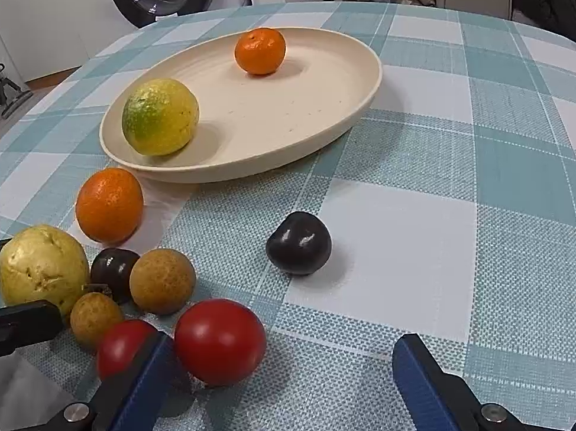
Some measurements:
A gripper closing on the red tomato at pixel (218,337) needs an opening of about 0.029 m.
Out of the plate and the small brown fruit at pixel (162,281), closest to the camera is the small brown fruit.
